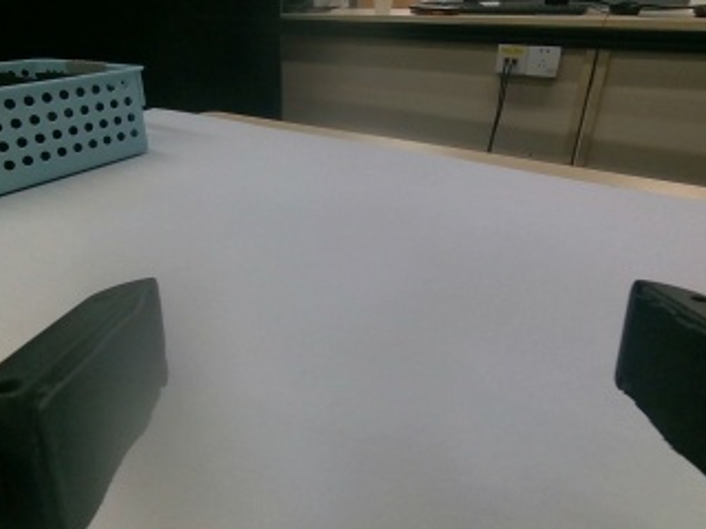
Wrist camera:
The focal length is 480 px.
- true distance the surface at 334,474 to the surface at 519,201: 0.280 meters
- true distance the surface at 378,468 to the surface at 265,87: 1.452 meters
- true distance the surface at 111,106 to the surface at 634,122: 1.315 meters
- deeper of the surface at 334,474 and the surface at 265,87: the surface at 265,87
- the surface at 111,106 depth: 0.443 meters
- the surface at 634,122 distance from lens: 1.288 meters
